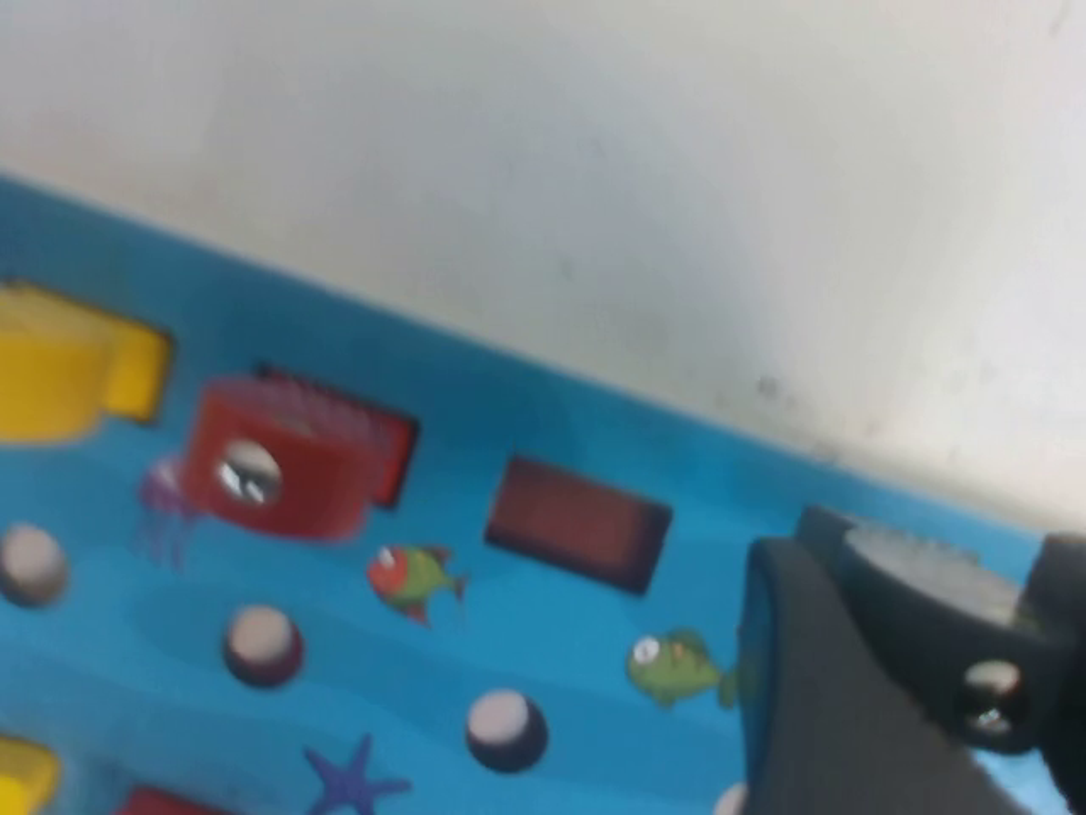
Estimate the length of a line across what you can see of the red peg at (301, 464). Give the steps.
Real span ≈ 2.2 cm
Endpoints: (193, 433), (374, 485)
Span in the image = sqrt((374 - 193)^2 + (485 - 433)^2) = 188 px
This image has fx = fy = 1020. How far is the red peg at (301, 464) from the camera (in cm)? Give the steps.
Depth = focal length * real span / span in the image = 1020 * 2.2 / 188 = 11.9 cm
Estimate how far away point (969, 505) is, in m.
0.151
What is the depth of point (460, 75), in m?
0.149
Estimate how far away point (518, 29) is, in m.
0.148
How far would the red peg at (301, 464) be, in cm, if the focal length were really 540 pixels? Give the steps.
Depth = focal length * real span / span in the image = 540 * 2.2 / 188 = 6.3 cm
